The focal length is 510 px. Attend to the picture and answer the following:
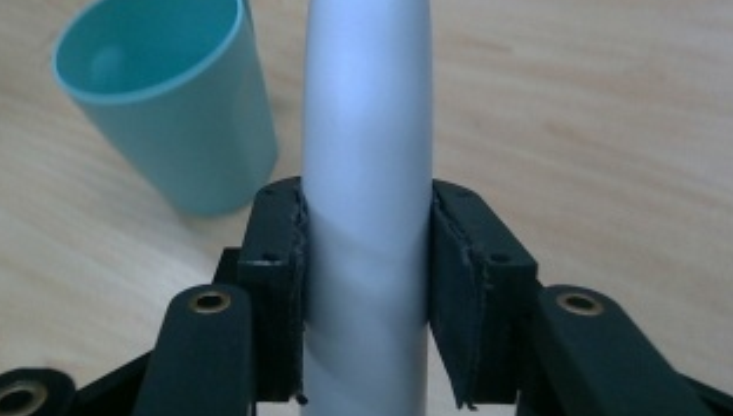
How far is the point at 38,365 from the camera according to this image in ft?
0.788

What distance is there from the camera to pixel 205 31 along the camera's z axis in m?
0.264

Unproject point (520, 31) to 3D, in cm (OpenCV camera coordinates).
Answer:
(9.9, -11.5, 33.8)

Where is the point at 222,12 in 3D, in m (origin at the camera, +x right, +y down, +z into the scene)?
(-0.074, -0.100, 0.251)

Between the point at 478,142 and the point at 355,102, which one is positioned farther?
the point at 478,142

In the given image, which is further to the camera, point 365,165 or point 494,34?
point 494,34

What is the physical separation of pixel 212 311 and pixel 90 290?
0.766ft

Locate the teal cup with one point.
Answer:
(167,83)

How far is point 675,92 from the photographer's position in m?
0.300

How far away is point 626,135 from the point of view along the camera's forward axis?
286 mm

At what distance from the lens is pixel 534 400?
0.075 m

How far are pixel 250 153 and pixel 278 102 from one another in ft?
0.248

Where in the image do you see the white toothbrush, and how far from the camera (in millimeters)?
[365,142], 88 millimeters

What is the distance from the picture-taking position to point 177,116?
0.696 feet

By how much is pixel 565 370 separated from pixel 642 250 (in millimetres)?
213

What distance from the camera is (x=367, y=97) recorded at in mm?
87

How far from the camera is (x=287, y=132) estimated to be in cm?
30.8

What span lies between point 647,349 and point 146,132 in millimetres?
205

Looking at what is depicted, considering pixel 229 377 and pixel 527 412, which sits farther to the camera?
pixel 527 412
